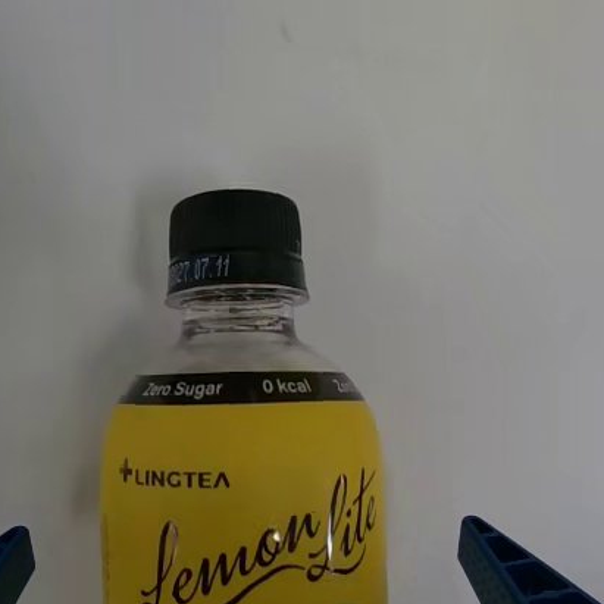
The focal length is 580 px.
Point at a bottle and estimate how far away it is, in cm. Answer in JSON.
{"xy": [241, 507], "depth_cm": 10.2}
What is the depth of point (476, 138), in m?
0.184
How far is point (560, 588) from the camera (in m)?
0.107
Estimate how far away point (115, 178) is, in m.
0.160
